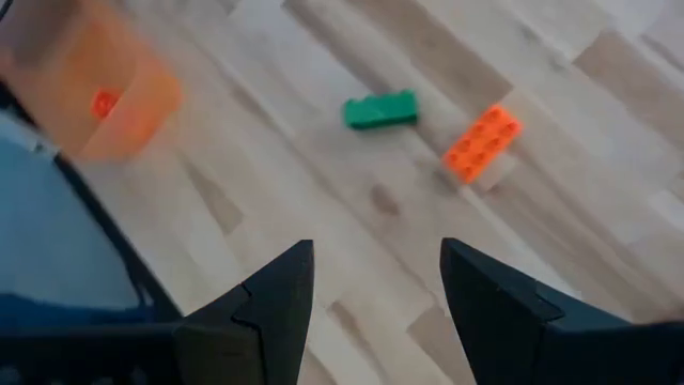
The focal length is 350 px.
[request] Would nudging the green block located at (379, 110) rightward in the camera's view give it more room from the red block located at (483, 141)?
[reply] No
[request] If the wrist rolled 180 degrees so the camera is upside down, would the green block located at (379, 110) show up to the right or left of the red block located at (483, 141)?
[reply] Right
